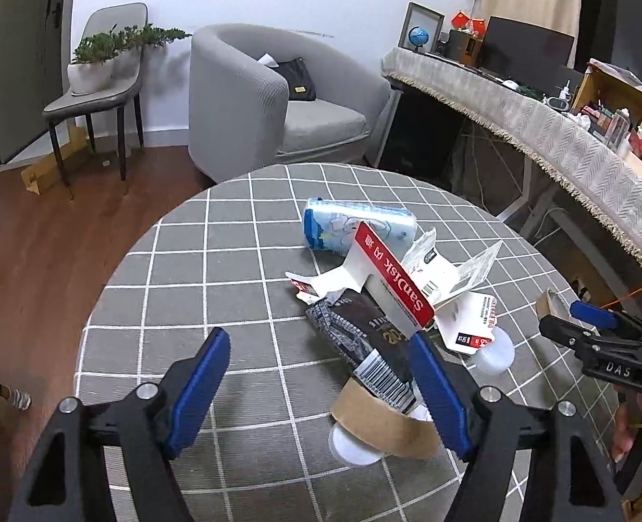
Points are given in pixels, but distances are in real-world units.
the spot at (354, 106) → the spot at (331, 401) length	48.2 inches.
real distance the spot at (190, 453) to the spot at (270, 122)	31.1 inches.
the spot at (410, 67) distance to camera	46.8 inches.
